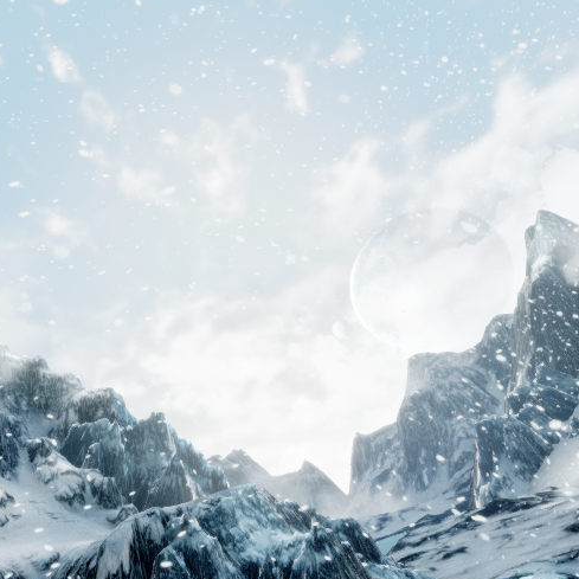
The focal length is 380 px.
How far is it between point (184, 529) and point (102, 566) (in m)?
2.21

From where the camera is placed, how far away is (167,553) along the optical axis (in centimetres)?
951

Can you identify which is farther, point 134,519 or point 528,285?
point 528,285

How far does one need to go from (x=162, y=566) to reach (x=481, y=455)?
40.6m

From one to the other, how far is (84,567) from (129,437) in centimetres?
1989

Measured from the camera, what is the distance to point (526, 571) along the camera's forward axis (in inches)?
506

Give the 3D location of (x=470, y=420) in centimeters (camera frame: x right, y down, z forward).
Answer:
(3546, 2641, 7893)

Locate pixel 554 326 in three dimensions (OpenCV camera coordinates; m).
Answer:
(33.92, 4.89, 52.51)

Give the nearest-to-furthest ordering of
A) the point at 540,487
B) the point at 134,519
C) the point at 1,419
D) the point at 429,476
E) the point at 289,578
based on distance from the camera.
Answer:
the point at 289,578 → the point at 134,519 → the point at 1,419 → the point at 540,487 → the point at 429,476

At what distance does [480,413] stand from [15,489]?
82.0 metres

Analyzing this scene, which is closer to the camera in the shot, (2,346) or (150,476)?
(150,476)

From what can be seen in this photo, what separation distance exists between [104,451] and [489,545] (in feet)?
77.7

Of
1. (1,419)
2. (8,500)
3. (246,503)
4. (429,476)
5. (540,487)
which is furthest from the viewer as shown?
(429,476)

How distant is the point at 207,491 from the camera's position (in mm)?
28372

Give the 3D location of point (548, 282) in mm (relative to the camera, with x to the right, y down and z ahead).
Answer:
(36143, -873, 57249)

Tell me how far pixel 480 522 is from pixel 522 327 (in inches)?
1537

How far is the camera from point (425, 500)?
7383 centimetres

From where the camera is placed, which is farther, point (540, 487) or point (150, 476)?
point (540, 487)

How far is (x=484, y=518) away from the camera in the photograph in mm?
26797

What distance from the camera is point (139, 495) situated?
23.9 m

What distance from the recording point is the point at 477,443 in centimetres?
4218

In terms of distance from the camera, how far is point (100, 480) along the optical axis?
21.5m

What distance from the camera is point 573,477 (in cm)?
3154
